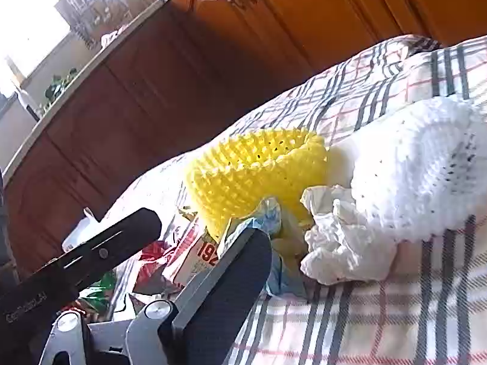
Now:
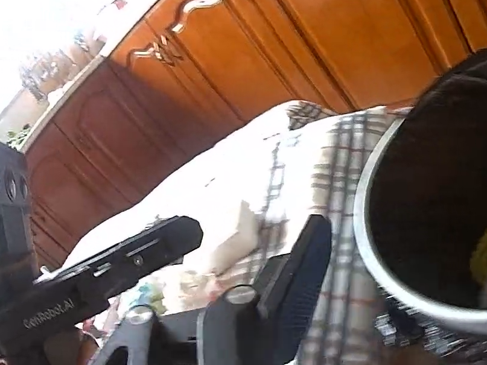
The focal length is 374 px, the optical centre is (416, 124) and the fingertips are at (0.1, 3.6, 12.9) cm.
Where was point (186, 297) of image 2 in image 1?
[342, 224]
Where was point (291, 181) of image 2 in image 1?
[464, 93]
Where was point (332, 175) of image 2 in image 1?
out of view
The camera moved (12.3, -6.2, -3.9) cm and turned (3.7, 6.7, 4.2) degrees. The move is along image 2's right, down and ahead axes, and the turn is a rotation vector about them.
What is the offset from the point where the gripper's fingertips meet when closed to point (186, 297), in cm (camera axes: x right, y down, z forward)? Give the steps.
In image 1: (342, 224)
Lens distortion: too large to triangulate
Depth by eye ≈ 22.0 cm
Right of the camera ≈ -17.3 cm
Down from the camera ≈ 13.1 cm
Offset = (right, down, depth) − fingertips = (-17.3, 13.1, 22.0) − (0.1, 3.6, 12.9) = (-17.4, 9.5, 9.1) cm
Would the fingertips close on that exact spot? no
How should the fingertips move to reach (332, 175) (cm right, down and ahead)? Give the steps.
In image 1: out of view, so can't triangulate
Depth by eye ≈ 32.7 cm
Right of the camera ≈ -7.5 cm
Down from the camera ≈ 4.5 cm
Offset = (right, down, depth) − fingertips = (-7.5, 4.5, 32.7) − (0.1, 3.6, 12.9) = (-7.6, 0.9, 19.8) cm
Would the fingertips close on that exact spot? no
